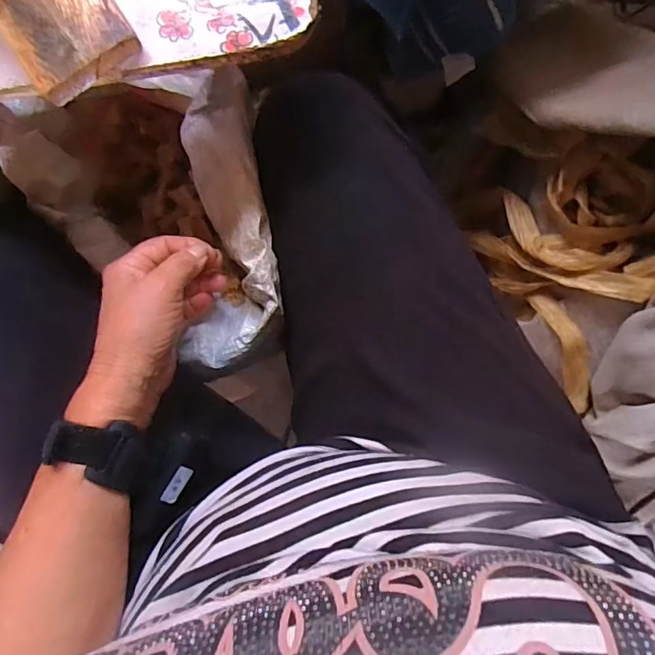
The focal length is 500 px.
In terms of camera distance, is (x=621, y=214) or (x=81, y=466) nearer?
(x=81, y=466)

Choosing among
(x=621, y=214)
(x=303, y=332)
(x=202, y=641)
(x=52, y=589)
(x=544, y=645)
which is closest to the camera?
(x=544, y=645)

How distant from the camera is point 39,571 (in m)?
0.27

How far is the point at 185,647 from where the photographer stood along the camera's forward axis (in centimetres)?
18.3

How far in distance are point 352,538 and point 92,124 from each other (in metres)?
0.48

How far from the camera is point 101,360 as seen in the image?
0.977 ft

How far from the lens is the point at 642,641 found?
6.27 inches

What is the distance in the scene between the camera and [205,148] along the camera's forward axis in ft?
1.21

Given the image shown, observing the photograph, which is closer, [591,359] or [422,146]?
[591,359]

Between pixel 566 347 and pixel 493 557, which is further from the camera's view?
pixel 566 347

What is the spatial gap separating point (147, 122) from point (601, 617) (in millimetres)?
649

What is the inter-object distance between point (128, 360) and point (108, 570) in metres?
0.12

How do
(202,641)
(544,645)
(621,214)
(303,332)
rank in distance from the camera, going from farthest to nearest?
(621,214) → (303,332) → (202,641) → (544,645)

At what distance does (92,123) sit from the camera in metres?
0.50

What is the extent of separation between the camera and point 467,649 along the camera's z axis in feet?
0.51

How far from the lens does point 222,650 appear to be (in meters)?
0.18

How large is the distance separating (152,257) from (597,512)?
0.32m

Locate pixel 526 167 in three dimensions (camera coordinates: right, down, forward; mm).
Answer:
(214, -177, 537)

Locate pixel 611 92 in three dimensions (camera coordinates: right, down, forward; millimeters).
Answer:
(242, -203, 421)

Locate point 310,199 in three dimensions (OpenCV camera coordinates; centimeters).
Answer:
(-1.4, -9.6, 35.9)

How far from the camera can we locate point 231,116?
36.3cm

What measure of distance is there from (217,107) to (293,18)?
0.12 m

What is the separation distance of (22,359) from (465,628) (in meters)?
0.37
